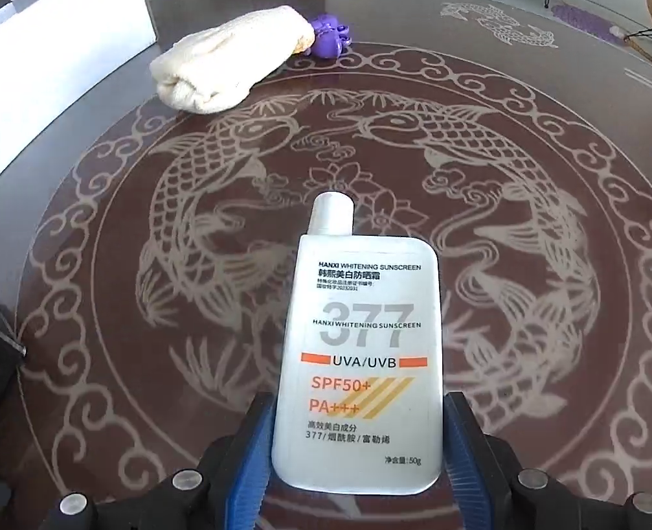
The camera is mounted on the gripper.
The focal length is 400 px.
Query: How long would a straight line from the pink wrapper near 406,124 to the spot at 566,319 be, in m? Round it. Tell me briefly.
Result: I can't see the pink wrapper here.
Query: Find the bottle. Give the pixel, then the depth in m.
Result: 362,336, 0.12 metres
